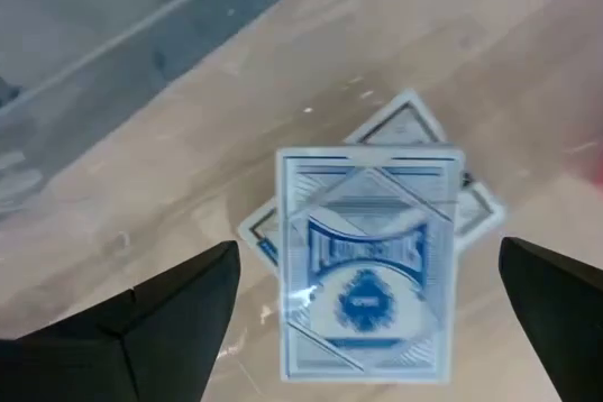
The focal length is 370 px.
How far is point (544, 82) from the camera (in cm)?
16.4
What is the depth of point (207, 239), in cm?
17.0
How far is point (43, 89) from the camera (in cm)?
15.8
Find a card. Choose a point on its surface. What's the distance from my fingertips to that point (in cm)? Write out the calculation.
Where the fingertips would meet: at (379, 259), depth ≈ 10.9 cm
Card: at (366, 198), depth ≈ 12.5 cm
Ahead = object depth - fingertip depth = 12.5 - 10.9 = 1.6 cm
Right of the fingertips ≈ -0.3 cm
Down from the fingertips ≈ -1.8 cm
Total distance = √(ahead² + right² + down²) = √(1.6² + (-0.3)² + (-1.8)²) = 2.4 cm
